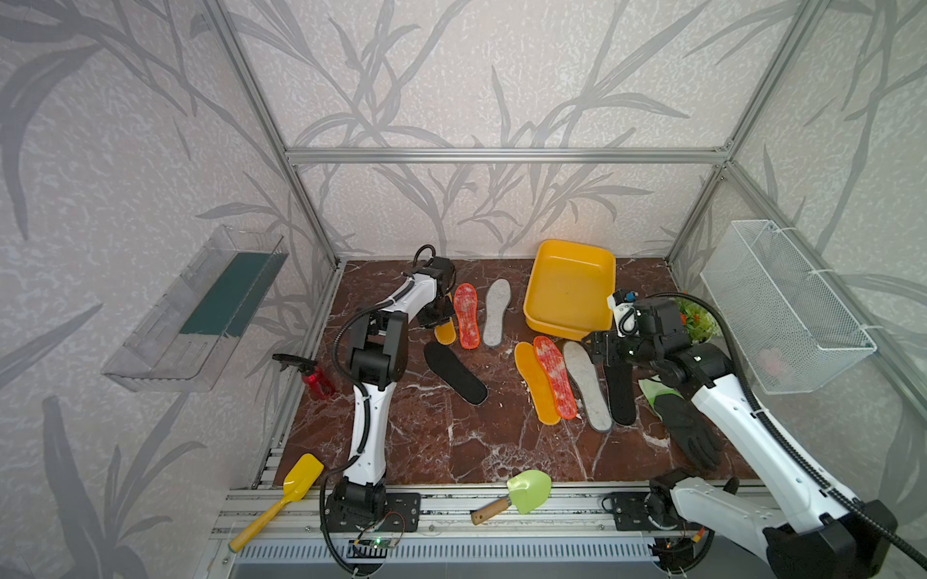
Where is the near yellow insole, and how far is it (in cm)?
(526, 358), 98.4 cm
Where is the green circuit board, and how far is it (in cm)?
(374, 542), 71.8 cm
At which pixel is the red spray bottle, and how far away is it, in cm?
(319, 389), 90.4 cm
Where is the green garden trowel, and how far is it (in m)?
(527, 490), 0.776 m
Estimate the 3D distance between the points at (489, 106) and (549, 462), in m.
0.87
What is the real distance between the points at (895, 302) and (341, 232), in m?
1.32
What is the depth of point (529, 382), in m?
0.94
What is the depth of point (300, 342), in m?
1.07
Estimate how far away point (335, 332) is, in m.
1.04
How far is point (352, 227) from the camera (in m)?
1.17
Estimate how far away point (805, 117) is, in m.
0.76
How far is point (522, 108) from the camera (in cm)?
89.0
